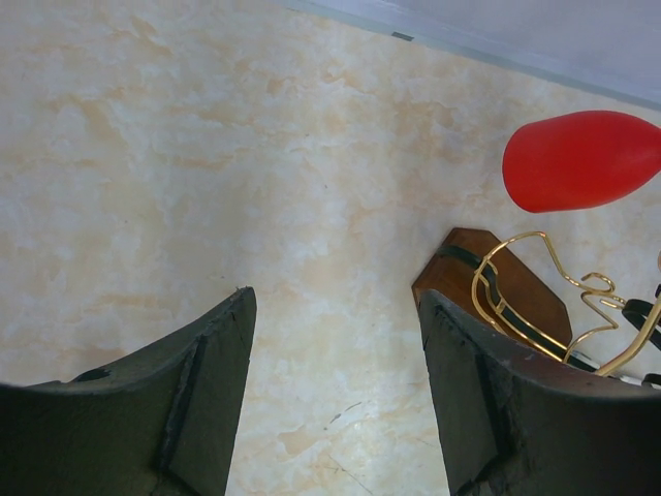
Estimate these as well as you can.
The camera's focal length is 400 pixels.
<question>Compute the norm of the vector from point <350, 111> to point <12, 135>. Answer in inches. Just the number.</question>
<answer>12.8</answer>
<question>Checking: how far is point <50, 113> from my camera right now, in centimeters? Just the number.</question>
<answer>36.8</answer>
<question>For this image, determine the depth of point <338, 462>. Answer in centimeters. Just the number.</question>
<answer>43.0</answer>
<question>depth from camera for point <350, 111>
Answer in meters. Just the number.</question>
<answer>0.448</answer>
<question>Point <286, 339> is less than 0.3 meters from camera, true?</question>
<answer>No</answer>
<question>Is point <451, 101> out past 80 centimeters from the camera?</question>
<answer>No</answer>
